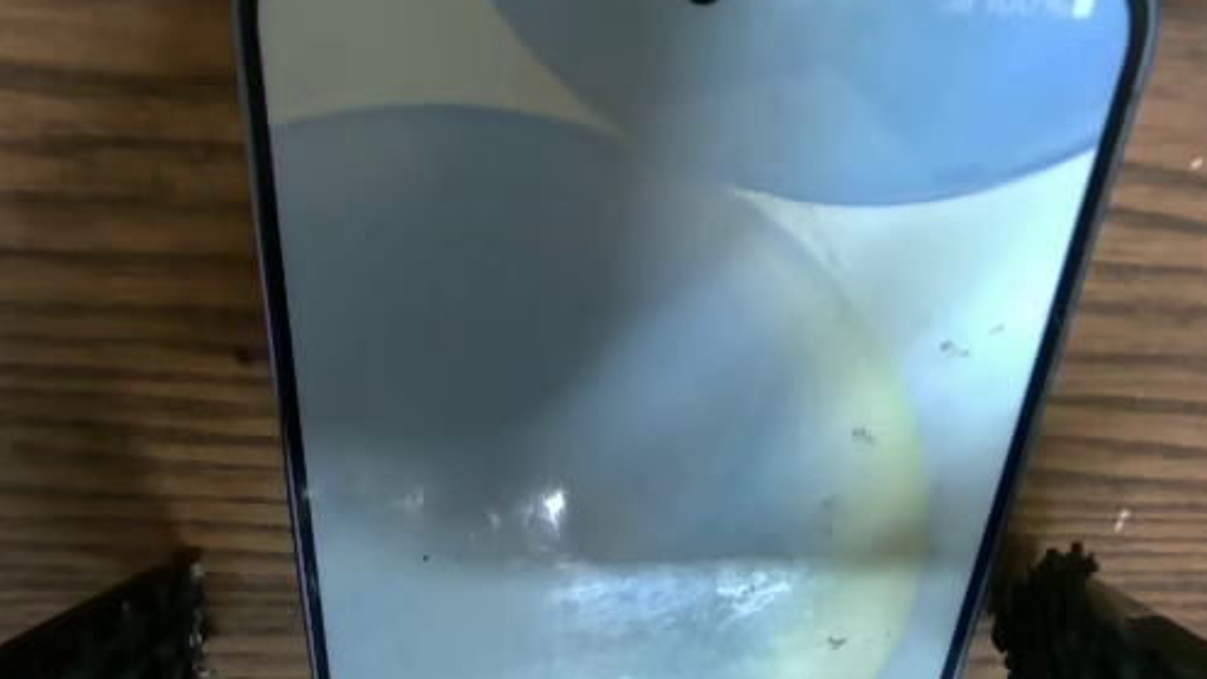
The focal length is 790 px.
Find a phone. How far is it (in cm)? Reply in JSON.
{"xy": [685, 154], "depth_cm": 6.9}
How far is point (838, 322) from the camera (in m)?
0.076
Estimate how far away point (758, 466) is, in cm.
8.3
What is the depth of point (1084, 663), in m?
0.081
